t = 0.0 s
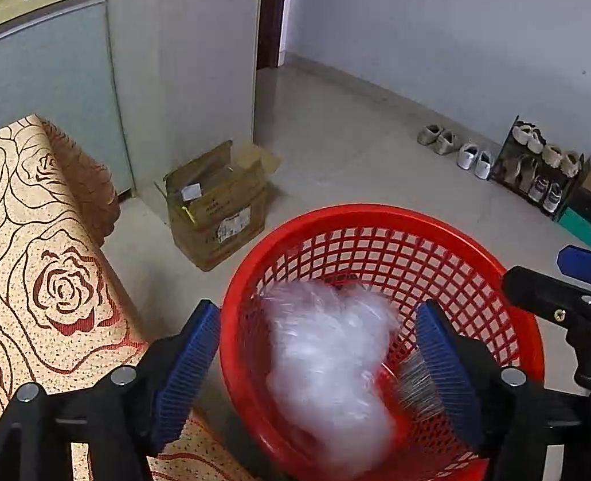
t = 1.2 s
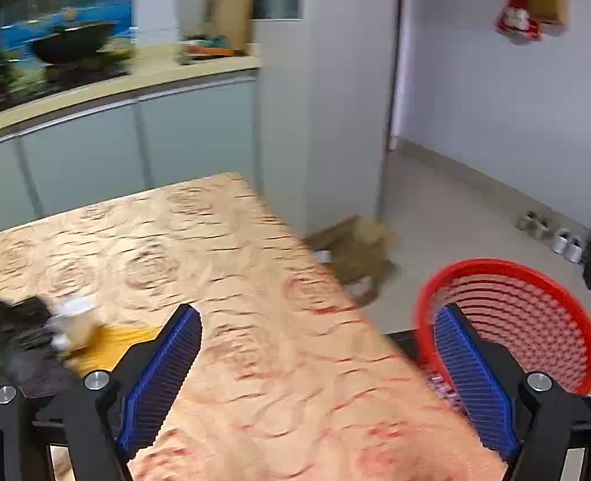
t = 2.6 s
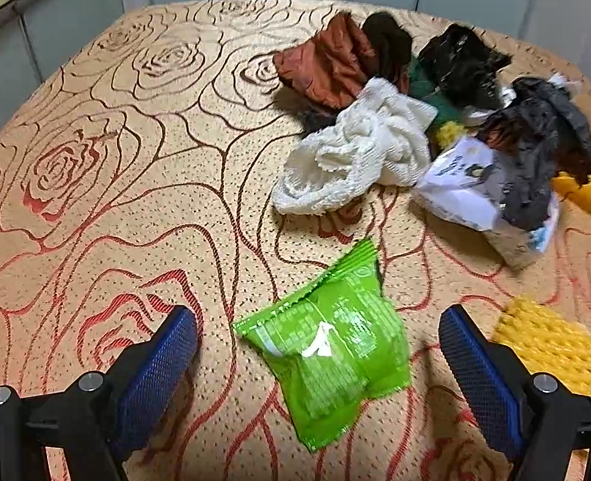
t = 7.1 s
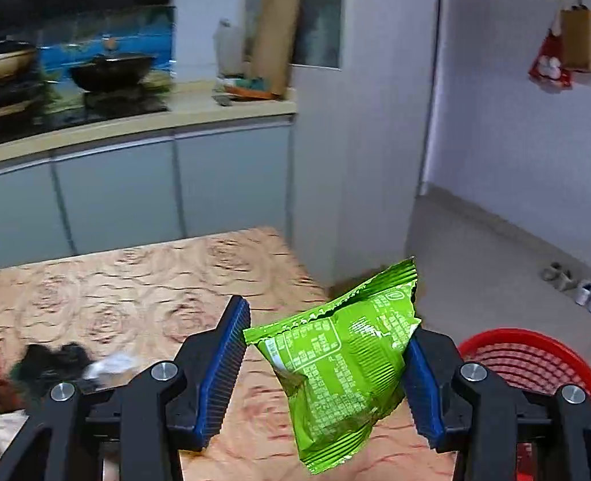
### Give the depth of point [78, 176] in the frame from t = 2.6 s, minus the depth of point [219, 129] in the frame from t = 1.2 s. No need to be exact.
-0.87 m

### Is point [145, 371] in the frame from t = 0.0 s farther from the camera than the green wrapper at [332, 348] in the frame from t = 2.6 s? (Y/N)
N

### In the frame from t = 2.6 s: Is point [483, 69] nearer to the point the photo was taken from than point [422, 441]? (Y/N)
N

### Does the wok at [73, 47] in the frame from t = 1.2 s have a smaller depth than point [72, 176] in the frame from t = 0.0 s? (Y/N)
N

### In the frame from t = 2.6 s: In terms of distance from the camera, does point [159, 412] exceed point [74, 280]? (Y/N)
N

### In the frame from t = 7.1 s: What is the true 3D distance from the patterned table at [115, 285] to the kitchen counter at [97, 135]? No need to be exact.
0.61 m

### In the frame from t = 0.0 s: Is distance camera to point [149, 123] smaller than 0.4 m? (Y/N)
N

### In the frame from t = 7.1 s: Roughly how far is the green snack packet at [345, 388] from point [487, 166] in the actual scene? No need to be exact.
2.25 m

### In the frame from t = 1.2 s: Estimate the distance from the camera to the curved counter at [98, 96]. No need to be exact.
0.79 m

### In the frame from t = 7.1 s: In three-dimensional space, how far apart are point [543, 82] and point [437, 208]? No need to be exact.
1.10 m

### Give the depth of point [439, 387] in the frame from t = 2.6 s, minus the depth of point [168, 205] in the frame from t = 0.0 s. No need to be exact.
-0.82 m

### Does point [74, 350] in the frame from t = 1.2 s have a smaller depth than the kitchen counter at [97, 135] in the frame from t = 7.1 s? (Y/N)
Y

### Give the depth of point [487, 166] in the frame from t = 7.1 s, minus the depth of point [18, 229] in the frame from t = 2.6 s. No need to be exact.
1.79 m

